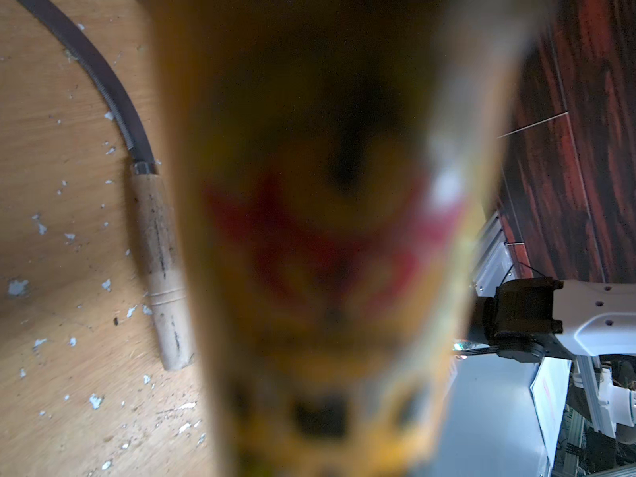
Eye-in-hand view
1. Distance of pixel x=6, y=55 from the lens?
Roughly 15.7 centimeters.
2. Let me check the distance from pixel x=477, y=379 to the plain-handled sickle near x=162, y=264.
About 52.8 centimeters.
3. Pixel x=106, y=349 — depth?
Depth: 17.3 centimeters.
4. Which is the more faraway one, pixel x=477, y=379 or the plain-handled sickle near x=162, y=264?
The farther one is pixel x=477, y=379.
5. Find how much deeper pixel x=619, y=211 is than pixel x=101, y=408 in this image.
Around 30.3 centimeters, I think.
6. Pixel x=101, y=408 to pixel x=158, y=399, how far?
I get 3.3 centimeters.
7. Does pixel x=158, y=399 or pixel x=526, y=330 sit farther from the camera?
It's pixel x=526, y=330.
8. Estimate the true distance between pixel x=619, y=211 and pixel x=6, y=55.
About 77.3 centimeters.
